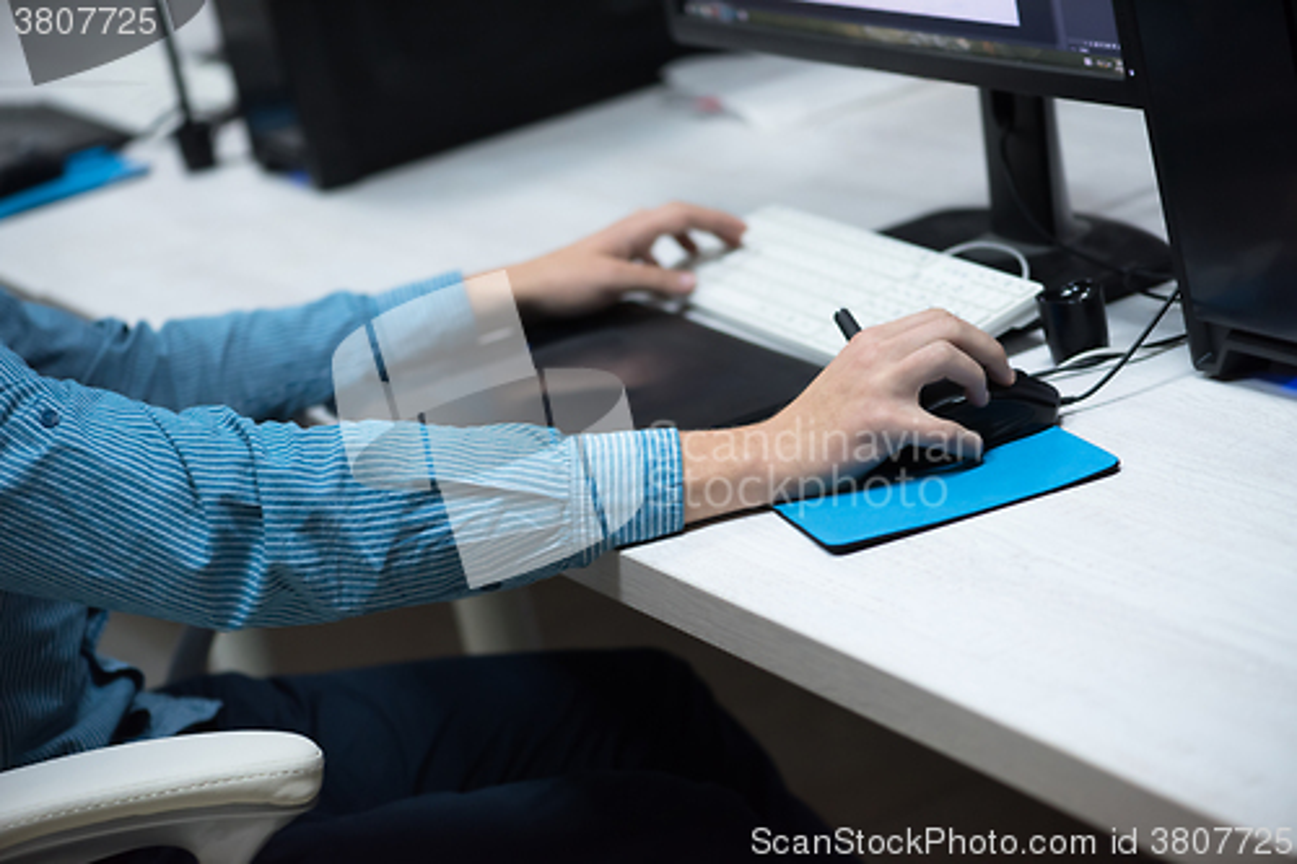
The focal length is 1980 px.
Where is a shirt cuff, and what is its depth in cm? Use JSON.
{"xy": [634, 483], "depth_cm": 135.5}
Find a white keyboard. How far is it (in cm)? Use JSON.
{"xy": [844, 276], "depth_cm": 160.7}
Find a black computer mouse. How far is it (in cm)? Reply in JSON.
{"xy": [987, 419], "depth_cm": 137.7}
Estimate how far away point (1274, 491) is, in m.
1.30
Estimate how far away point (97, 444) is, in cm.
134.7
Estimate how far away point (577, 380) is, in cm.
156.7
